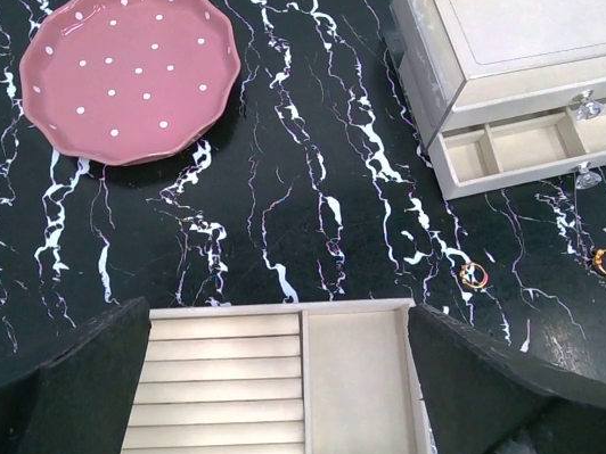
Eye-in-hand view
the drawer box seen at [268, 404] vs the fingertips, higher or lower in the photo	lower
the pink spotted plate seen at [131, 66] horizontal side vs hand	left
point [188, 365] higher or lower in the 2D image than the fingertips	lower
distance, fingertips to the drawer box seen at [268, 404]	19.4 centimeters
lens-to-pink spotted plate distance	40.9 centimeters
